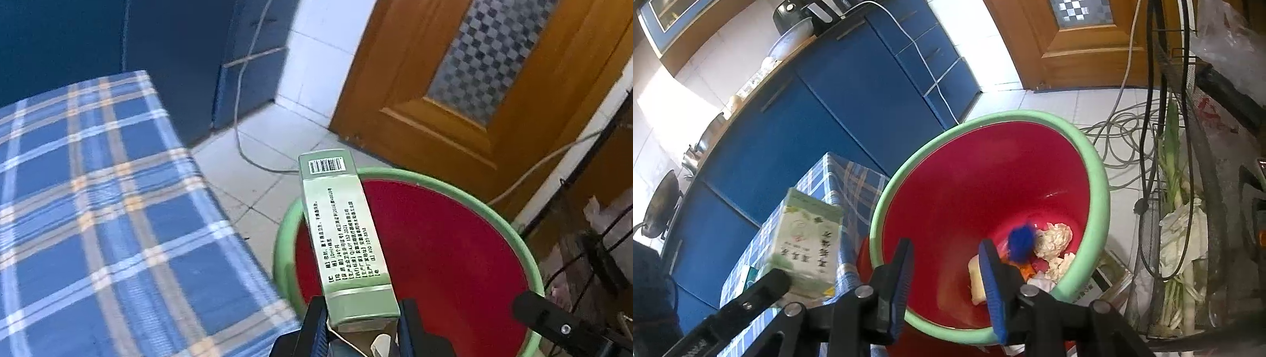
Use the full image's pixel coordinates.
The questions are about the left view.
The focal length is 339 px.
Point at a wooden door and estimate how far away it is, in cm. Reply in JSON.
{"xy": [512, 24], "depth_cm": 91.0}
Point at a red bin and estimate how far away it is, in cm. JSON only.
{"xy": [462, 261], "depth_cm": 39.3}
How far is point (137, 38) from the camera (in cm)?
54.9
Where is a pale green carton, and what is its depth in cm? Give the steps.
Pixel: (345, 239)
Edges: (311, 244), (375, 229)
Size in pixels = √((375 − 311)² + (244 − 229)²) = 66 px
True size ≈ 2.5 cm
Distance from the camera = focal length × true size ÷ size in pixels = 339 × 2.5 ÷ 66 = 12.8 cm
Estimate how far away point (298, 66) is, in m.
1.272
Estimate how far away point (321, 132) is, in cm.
137.0
